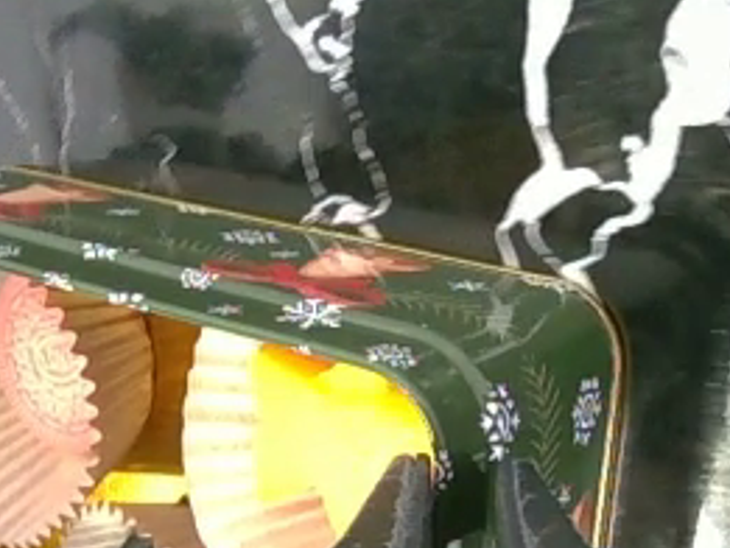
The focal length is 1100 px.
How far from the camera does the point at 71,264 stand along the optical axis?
184mm

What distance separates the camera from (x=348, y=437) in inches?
7.23

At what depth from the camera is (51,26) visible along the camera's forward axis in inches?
9.97

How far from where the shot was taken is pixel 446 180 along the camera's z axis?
0.197 meters

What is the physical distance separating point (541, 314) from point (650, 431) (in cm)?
3.1

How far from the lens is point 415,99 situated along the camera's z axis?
0.650 feet

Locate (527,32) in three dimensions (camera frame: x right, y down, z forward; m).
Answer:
(0.027, -0.040, 0.183)

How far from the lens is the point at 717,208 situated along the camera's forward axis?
167 millimetres

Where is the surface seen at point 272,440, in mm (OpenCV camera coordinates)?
(-16, 29, 194)

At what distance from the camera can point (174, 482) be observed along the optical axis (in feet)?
0.756

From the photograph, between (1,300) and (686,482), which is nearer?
(686,482)

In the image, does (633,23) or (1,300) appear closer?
(633,23)

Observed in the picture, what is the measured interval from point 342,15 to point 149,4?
5.0 cm

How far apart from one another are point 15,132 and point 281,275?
0.378 feet

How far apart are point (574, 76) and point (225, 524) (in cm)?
10.1

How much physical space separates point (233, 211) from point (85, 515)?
72mm

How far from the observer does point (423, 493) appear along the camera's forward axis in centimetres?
12.9

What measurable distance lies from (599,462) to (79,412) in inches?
4.31

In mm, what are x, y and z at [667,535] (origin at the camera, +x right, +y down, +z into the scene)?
(52, 45, 182)

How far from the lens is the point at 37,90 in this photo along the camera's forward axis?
0.853ft
